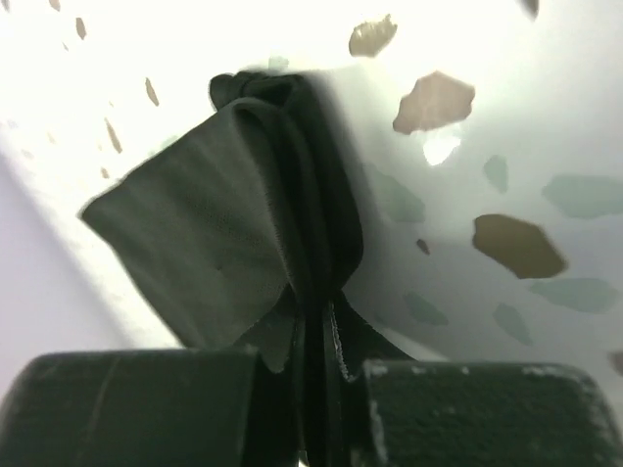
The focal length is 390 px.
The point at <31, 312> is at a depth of 63.1 centimetres.
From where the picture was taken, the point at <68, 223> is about 47.1 centimetres away.
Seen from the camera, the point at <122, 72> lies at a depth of 17.3 centimetres.
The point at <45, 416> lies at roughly 3.1 centimetres from the camera.
